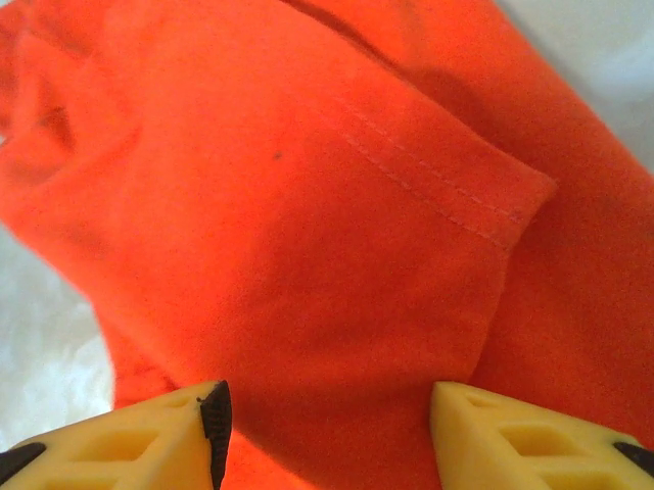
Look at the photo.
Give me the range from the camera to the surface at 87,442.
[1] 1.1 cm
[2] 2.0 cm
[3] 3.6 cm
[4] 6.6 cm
[4] 6.6 cm

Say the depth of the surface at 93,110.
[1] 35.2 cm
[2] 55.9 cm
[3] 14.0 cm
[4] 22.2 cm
[3] 14.0 cm

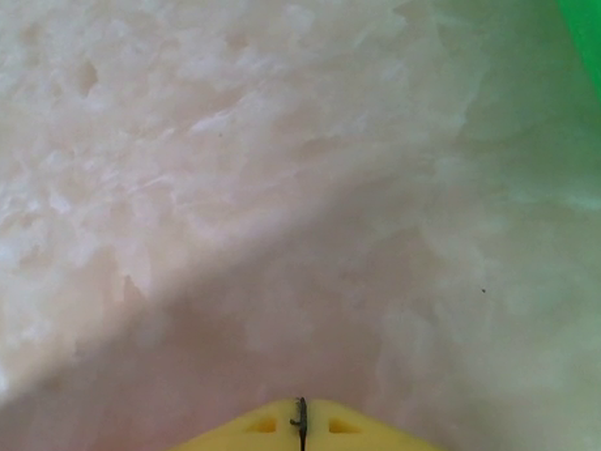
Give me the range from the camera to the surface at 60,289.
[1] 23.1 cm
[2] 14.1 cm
[1] 23.1 cm

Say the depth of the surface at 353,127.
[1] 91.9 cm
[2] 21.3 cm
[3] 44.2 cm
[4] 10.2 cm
[2] 21.3 cm

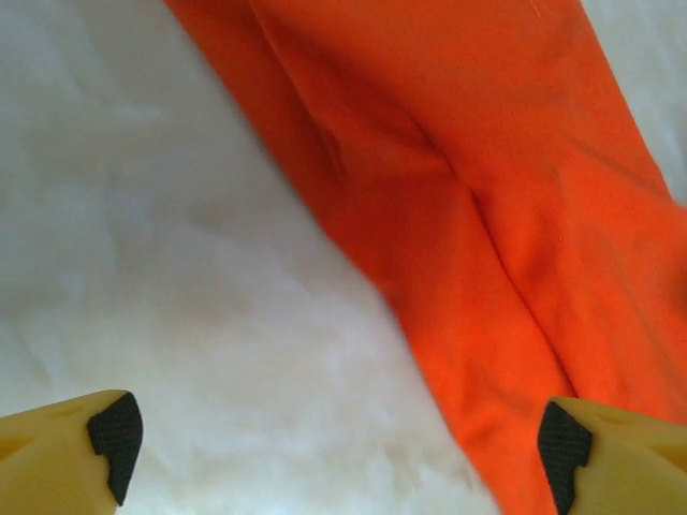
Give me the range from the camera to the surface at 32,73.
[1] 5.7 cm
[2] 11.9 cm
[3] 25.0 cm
[2] 11.9 cm

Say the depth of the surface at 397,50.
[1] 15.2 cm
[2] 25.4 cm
[1] 15.2 cm

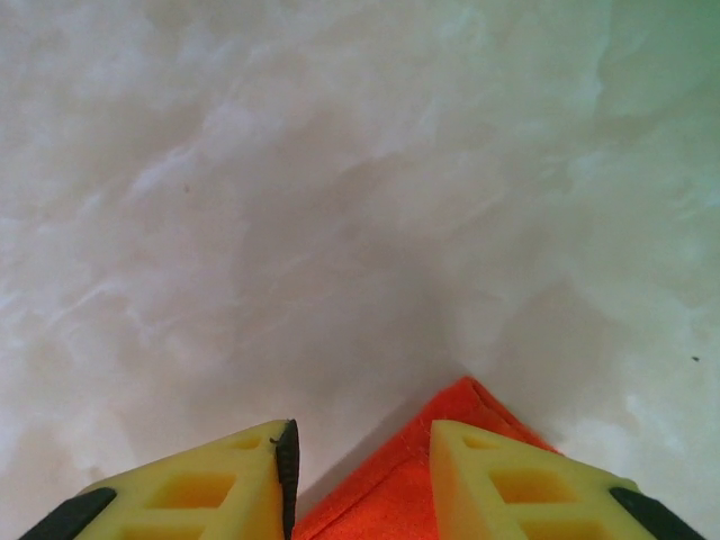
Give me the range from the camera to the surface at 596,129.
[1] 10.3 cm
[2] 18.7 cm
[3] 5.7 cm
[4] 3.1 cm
[1] 10.3 cm

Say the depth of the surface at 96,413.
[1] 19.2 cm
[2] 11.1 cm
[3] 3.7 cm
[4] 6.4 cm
[2] 11.1 cm

